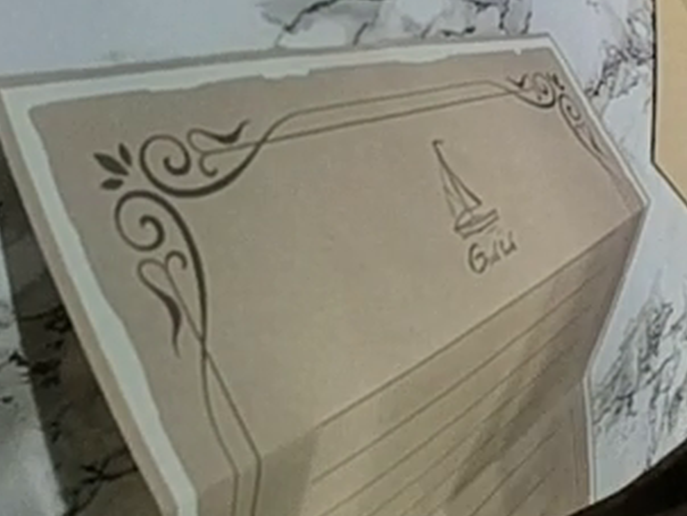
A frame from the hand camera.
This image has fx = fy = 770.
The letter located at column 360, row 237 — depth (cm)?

The letter located at column 360, row 237 lies at roughly 14.2 cm from the camera.

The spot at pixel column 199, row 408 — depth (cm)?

The spot at pixel column 199, row 408 lies at roughly 10.4 cm from the camera.

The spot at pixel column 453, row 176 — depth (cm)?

The spot at pixel column 453, row 176 lies at roughly 16.9 cm from the camera.

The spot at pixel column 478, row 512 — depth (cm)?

The spot at pixel column 478, row 512 lies at roughly 20.5 cm from the camera.

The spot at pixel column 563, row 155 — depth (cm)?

The spot at pixel column 563, row 155 lies at roughly 20.7 cm from the camera.

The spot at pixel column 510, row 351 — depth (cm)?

The spot at pixel column 510, row 351 lies at roughly 17.9 cm from the camera.

